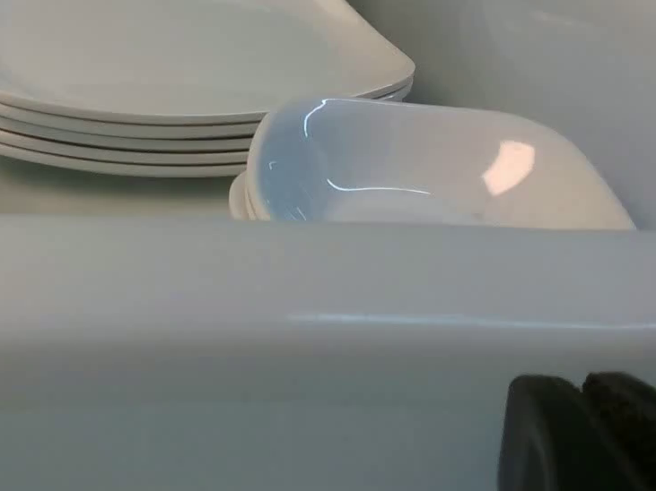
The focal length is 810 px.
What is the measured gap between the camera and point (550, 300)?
0.141 m

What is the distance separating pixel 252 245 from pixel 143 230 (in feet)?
0.062

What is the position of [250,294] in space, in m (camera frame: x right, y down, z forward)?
(-0.012, 0.008, 0.130)

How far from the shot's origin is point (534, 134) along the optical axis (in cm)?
30.8

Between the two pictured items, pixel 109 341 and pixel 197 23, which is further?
pixel 197 23

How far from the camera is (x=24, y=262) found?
4.97 inches

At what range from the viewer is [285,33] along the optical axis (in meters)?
0.462

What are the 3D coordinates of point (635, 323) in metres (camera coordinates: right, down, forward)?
(0.051, 0.013, 0.141)

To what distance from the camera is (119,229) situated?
0.136 meters

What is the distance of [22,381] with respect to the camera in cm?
12.3

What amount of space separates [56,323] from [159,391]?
0.067 feet

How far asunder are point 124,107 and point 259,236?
246 millimetres

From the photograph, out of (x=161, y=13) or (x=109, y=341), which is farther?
(x=161, y=13)

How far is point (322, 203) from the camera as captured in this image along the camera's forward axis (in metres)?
0.278

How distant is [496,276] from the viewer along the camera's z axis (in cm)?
14.3

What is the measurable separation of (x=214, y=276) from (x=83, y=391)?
0.091 ft

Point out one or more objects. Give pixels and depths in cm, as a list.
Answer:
- white tub [221, 301]: 12.8 cm

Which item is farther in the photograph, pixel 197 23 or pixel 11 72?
pixel 197 23
